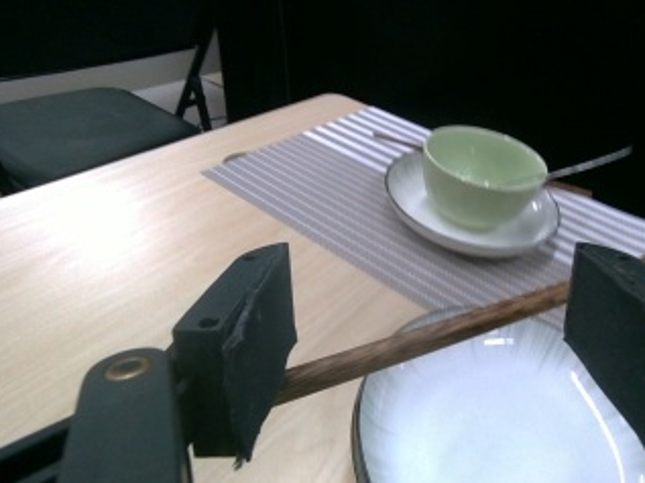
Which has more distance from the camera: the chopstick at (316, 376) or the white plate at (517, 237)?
the white plate
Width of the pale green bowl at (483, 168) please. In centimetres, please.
10.4 cm
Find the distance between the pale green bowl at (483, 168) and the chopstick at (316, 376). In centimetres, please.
41.3 cm
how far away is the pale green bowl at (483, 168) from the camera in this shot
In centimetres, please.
47.3 cm
